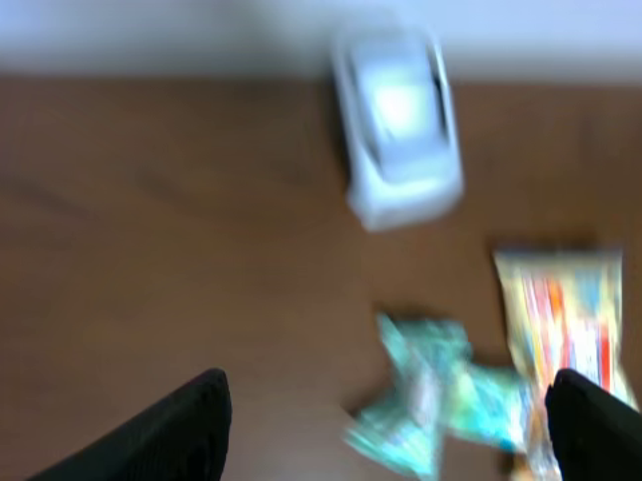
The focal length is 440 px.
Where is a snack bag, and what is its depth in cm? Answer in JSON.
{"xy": [559, 286], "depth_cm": 38.1}
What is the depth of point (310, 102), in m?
0.39
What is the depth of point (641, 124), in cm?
50.5
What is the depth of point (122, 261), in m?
0.32
